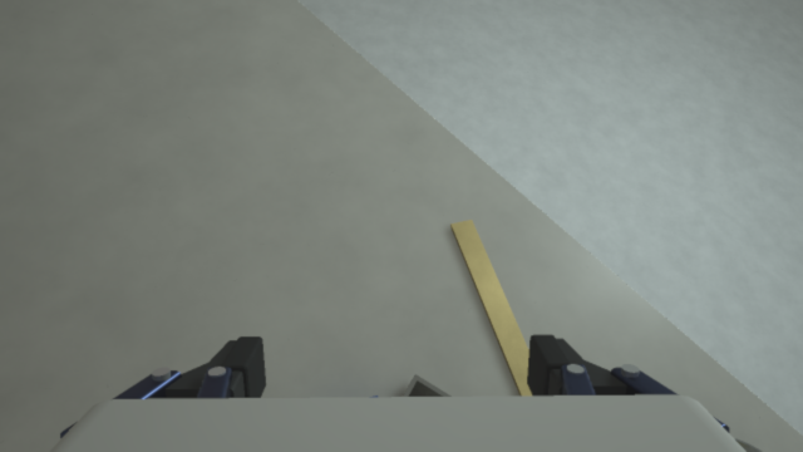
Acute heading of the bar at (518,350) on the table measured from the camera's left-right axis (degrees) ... 72
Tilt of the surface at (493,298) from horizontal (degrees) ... 0
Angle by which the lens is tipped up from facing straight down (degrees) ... 32
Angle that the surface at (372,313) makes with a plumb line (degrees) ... 90
